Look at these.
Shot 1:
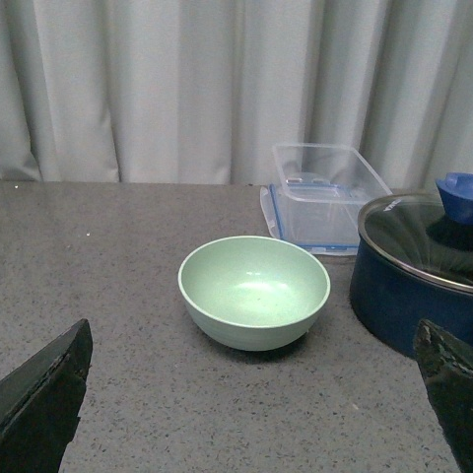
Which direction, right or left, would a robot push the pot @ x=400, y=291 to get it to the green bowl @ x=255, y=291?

left

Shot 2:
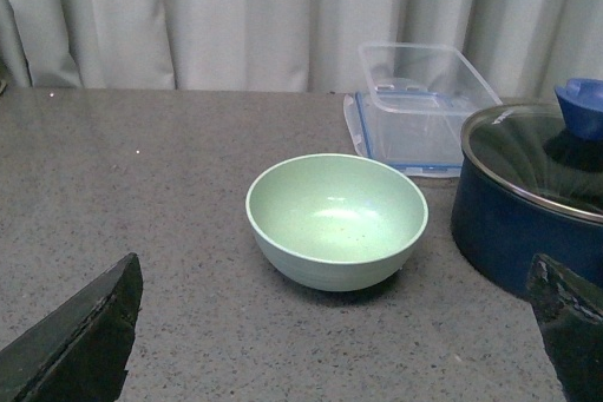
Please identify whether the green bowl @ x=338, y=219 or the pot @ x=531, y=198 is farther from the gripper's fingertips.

green bowl

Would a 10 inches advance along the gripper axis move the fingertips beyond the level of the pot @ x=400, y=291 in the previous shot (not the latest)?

Yes

